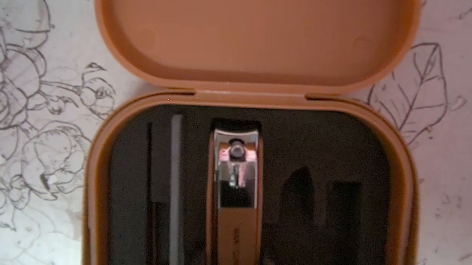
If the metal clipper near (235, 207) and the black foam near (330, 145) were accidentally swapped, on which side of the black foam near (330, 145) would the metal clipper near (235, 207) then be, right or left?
right
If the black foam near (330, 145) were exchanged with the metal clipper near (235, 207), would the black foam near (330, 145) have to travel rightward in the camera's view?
no
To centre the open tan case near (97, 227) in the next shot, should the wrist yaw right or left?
left
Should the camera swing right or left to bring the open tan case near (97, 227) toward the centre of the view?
left
